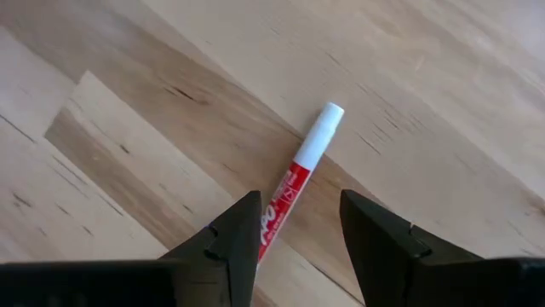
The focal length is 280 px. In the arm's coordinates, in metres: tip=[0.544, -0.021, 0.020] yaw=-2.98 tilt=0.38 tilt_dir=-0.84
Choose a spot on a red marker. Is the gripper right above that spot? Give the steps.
Red marker: at (311, 152)
Where the gripper would land: (308, 192)
Offset right in the picture ≈ 0.002 m
Offset up in the picture ≈ 0.018 m
Picture right, in the arm's axes = (cos(yaw), sin(yaw)) = (cos(-2.98), sin(-2.98)) = (-0.987, -0.161)
Picture up, in the arm's axes = (-sin(yaw), cos(yaw)) = (0.161, -0.987)
Move = offset right × picture right + offset up × picture up = 0.002 × (-0.987, -0.161) + 0.018 × (0.161, -0.987) = (0.001, -0.018) m
Goal = tip + move = (0.544, -0.021) + (0.001, -0.018) = (0.545, -0.039) m
Length of the move = √(0.001² + (-0.018)²) = 0.018 m
Lined up (within 0.02 m)? 0.018 < 0.02, so yes
